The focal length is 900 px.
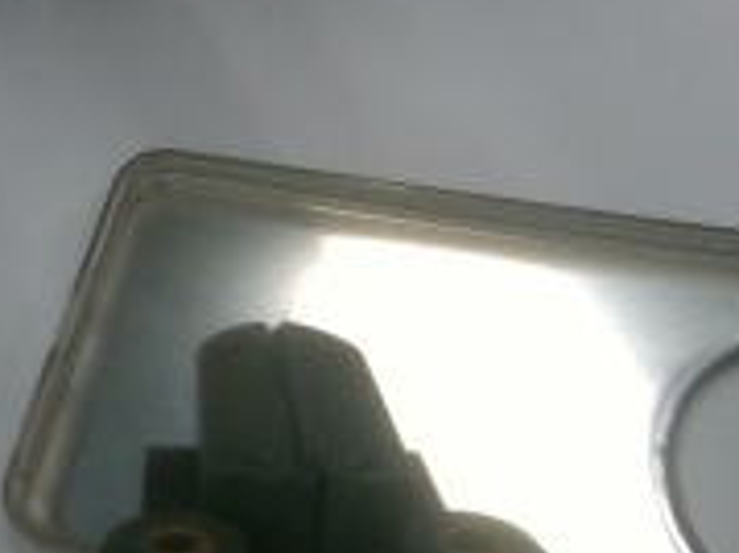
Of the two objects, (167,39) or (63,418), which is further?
(167,39)

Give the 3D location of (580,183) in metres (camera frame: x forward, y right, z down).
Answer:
(0.183, 0.039, -0.017)

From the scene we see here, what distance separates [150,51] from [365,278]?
0.236ft

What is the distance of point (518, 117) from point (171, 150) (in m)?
0.070

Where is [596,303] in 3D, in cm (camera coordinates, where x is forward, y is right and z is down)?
(17.1, 3.9, 0.5)

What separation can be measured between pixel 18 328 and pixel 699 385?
121 millimetres

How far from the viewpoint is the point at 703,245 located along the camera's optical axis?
178 mm

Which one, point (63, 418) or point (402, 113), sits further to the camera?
point (402, 113)

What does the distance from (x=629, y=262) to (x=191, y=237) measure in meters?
0.080

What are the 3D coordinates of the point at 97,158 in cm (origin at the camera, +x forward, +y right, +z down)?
(18.0, -5.6, -2.4)

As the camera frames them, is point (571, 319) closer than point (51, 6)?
Yes

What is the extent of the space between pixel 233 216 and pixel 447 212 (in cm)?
4.1

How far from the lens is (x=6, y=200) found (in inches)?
6.82

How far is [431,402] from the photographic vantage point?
0.522 feet

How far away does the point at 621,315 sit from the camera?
0.170 m

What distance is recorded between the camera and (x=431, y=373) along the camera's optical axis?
16.2cm

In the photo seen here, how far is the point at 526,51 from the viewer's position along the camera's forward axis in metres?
0.199

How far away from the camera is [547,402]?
0.161 meters

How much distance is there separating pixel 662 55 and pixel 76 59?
12.2 cm

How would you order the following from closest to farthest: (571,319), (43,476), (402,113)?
(43,476) < (571,319) < (402,113)

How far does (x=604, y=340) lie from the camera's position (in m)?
0.167

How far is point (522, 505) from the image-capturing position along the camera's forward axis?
15.1 cm

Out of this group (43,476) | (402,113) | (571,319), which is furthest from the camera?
(402,113)
